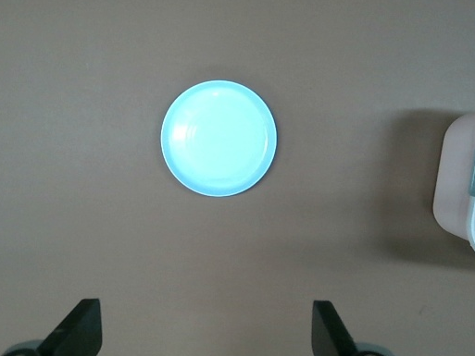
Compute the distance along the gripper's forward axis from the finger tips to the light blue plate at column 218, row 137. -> ~43.5cm.
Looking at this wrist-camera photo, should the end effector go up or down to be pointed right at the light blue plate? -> Up.
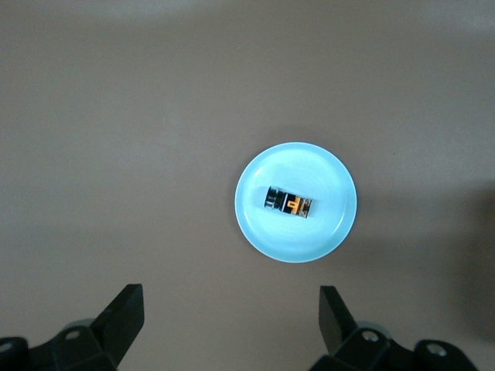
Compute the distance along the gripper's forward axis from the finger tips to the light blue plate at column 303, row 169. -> ~31.3cm.
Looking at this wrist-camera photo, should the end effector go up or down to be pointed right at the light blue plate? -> Up.
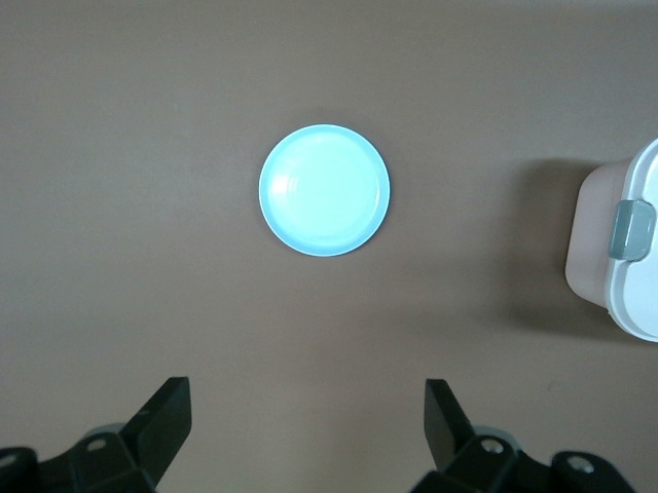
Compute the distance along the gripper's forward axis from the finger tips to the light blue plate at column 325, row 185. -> ~42.6cm.
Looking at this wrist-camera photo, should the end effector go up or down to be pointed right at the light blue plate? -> Up.
